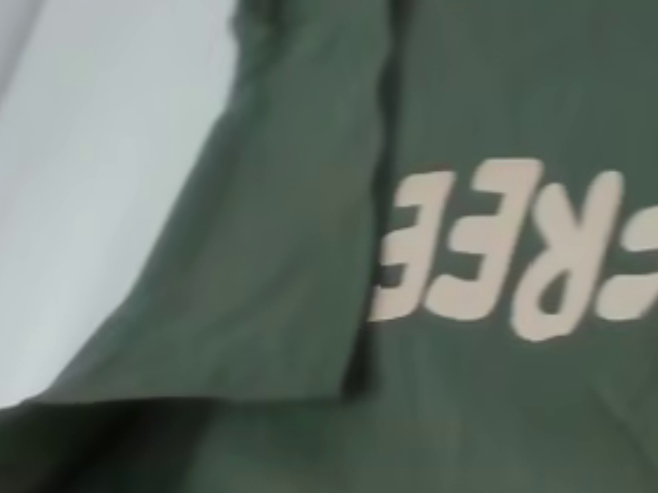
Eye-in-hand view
<question>Estimate the distance that separates the point at [243, 355] and the point at [111, 48]. Measure in centimeters. Round it. Write numbers in words.</question>
<answer>Thirty-five centimetres.</answer>
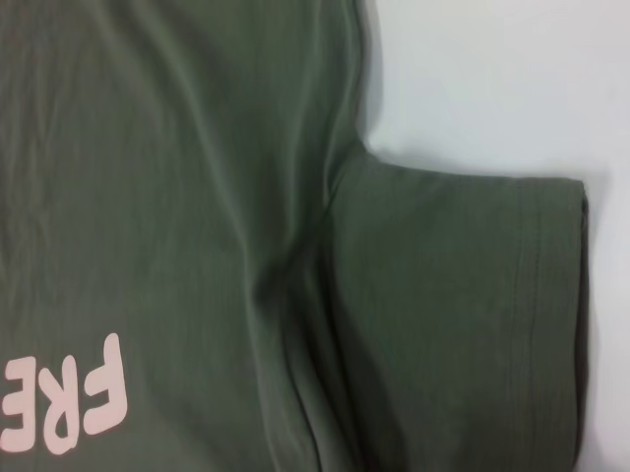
<question>Estimate the distance that separates the sleeve hem at [572, 324] and the point at [474, 24]. Measure in centimeters. Round it. Write numbers in words.</question>
<answer>Twelve centimetres.</answer>
